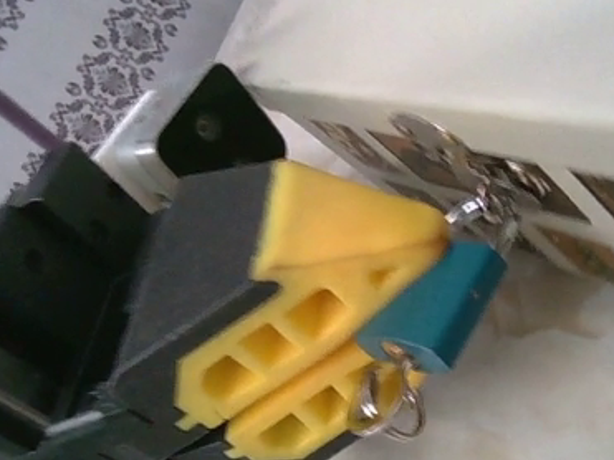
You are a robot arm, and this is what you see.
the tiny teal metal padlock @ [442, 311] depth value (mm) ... 117
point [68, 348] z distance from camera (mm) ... 148
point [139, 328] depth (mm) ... 129
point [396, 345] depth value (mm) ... 121
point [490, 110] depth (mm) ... 105
